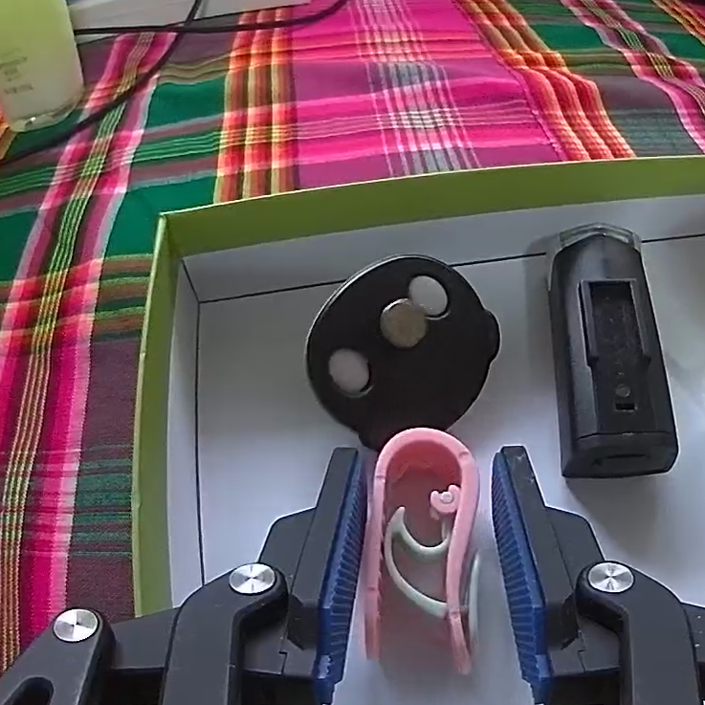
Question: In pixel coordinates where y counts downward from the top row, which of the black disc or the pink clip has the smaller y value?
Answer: the black disc

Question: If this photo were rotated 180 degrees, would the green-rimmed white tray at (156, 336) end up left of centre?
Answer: no

